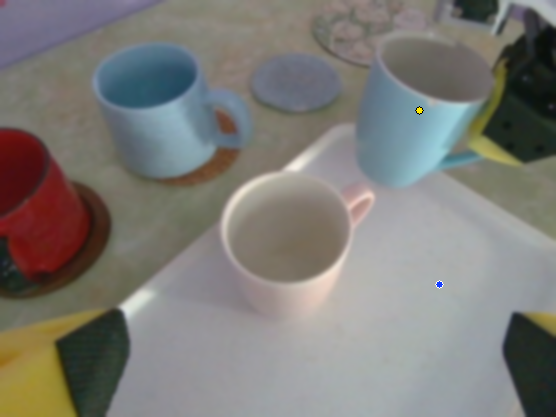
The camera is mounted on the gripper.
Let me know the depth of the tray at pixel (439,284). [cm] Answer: 33.0 centimetres
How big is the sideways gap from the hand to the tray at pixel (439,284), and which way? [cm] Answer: right 10.5 centimetres
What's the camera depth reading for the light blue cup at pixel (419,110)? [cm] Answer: 24.5 centimetres
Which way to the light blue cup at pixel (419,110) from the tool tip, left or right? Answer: right
